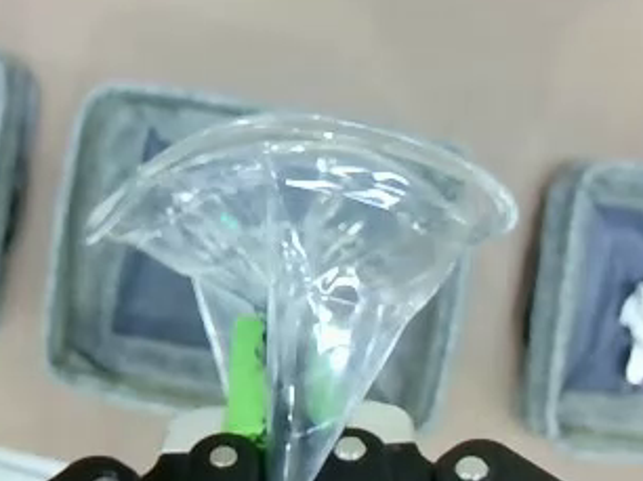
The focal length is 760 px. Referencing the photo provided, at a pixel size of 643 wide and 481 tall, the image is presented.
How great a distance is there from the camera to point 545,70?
60.4 cm

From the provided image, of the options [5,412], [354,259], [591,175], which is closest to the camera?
[354,259]

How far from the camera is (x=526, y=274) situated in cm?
61.4

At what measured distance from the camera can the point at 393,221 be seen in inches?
6.02

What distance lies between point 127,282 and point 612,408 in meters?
0.41

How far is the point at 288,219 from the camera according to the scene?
0.15m

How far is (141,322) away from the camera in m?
0.59

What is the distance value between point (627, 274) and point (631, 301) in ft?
0.08

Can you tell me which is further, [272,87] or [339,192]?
[272,87]

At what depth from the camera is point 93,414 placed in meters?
0.60

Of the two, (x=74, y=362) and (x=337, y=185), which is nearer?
(x=337, y=185)

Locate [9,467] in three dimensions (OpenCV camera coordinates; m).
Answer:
(-0.319, 0.242, 0.735)

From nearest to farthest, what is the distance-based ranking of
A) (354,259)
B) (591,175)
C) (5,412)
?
(354,259)
(591,175)
(5,412)

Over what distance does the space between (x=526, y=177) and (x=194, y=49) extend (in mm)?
284

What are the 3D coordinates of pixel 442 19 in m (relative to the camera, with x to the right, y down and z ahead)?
(0.099, -0.175, 0.595)

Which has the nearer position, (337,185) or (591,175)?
(337,185)

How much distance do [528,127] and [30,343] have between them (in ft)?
1.44

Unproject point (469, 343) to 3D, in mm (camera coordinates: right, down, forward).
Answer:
(120, 84, 614)

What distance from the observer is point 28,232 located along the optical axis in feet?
1.91

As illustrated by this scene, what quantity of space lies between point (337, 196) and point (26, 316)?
0.50 meters

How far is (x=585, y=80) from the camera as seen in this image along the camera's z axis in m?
0.61

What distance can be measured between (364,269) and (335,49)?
0.47m

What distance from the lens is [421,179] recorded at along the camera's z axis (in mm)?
160
